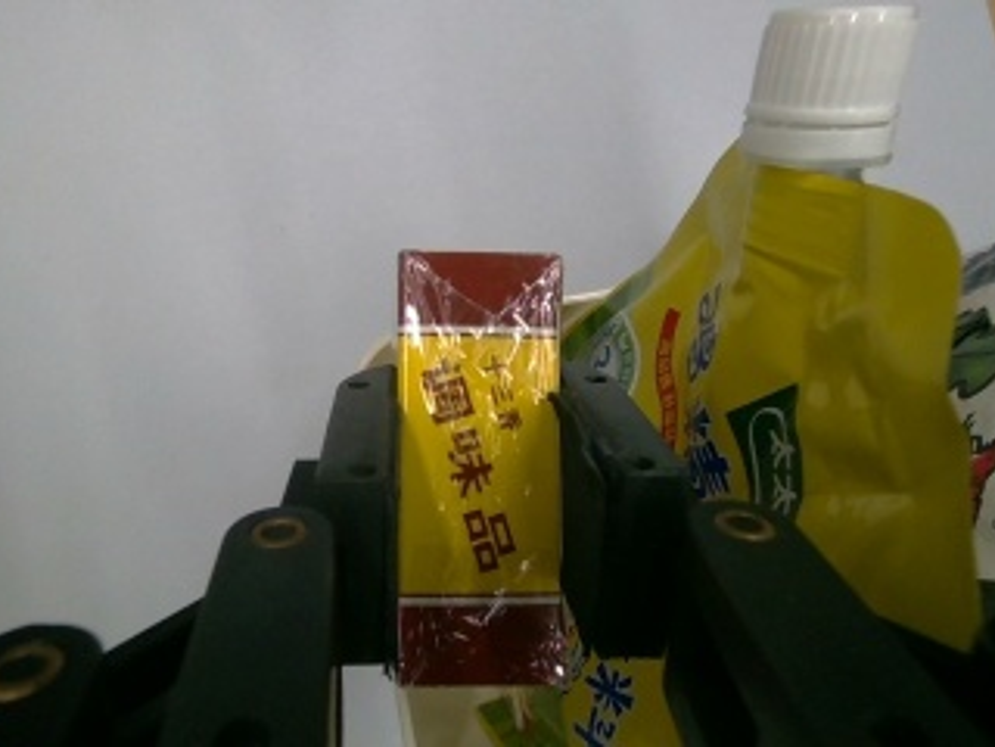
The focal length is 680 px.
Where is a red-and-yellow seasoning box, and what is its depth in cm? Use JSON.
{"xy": [483, 636], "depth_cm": 9.1}
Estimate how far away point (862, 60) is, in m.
0.096
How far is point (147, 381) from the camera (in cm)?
26.4
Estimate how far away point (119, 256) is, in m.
0.268
